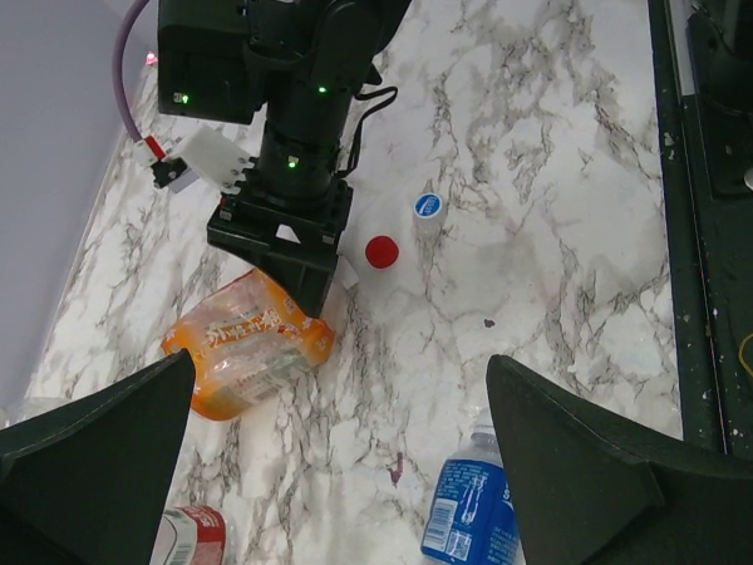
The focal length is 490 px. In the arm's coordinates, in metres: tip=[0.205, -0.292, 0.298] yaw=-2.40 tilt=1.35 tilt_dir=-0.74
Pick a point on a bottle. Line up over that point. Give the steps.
Bottle: pixel (471, 540)
Going straight down, the gripper lands at: (478, 467)
Error right in the picture ≈ -0.008 m
Error up in the picture ≈ -0.046 m
Picture right, in the arm's axes = (cos(yaw), sin(yaw)) = (cos(-2.40), sin(-2.40)) = (-0.737, -0.675)
Picture up, in the arm's axes = (-sin(yaw), cos(yaw)) = (0.675, -0.737)
Move = error right × picture right + error up × picture up = -0.008 × (-0.737, -0.675) + (-0.046) × (0.675, -0.737) = (-0.025, 0.039) m
New position = tip + move = (0.205, -0.292) + (-0.025, 0.039) = (0.180, -0.253) m
Distance to move = √((-0.025)² + 0.039²) = 0.046 m
Lined up already (within 0.02 m)? 0.046 ≥ 0.02, so no
